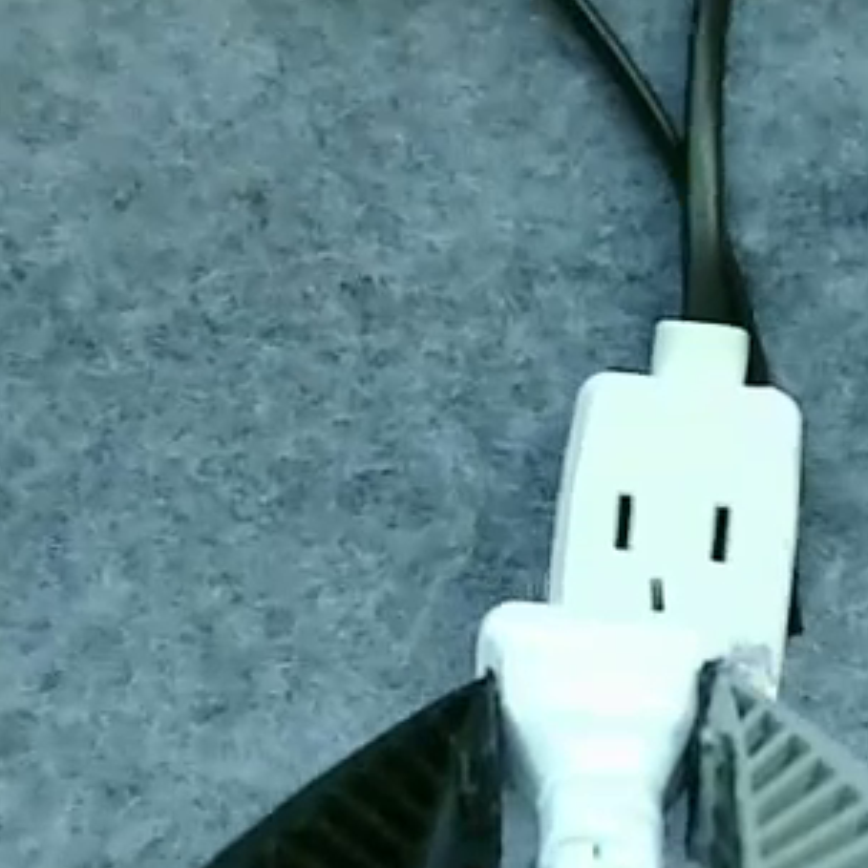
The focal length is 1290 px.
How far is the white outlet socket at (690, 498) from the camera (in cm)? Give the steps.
True size ~ 2.7 cm
Opposite edges: (561, 484), (797, 511)
Apparent size = sqrt((797 - 561)**2 + (511 - 484)**2) = 238 px
Distance from the camera = focal length * true size / apparent size = 1290 * 2.7 / 238 = 14.6 cm
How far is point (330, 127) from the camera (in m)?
0.171
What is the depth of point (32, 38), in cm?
16.8
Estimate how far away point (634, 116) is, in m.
0.172
